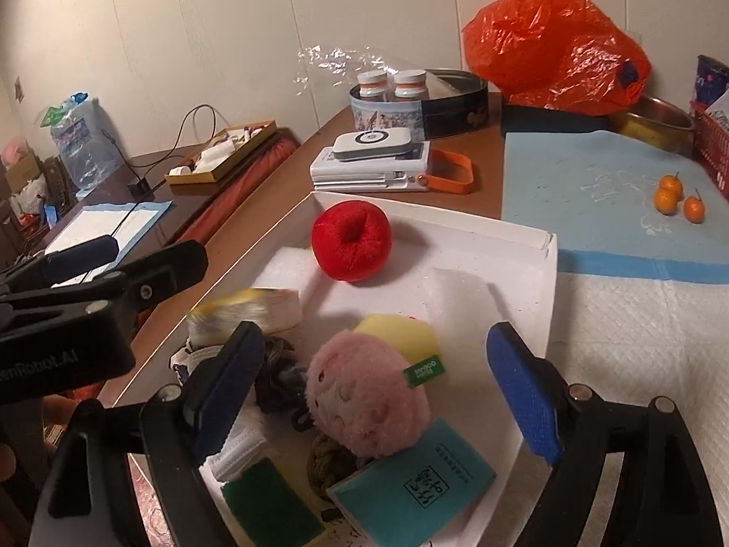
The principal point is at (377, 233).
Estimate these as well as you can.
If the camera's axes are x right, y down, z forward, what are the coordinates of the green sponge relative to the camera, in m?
(-0.061, 0.147, 0.127)
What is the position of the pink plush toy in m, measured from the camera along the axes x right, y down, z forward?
(-0.006, 0.076, 0.137)
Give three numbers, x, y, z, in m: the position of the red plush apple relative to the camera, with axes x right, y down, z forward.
(-0.021, 0.002, 0.266)
